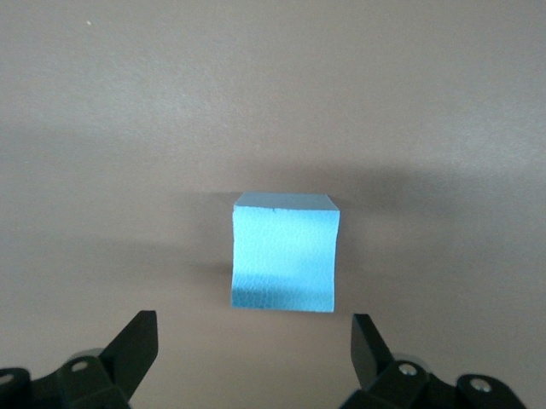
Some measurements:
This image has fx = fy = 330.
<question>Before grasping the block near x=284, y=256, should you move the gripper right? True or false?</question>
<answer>true</answer>
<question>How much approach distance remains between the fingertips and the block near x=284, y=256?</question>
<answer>34 mm</answer>
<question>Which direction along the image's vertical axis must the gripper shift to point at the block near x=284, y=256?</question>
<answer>up</answer>
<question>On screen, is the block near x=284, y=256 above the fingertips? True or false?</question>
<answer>true</answer>
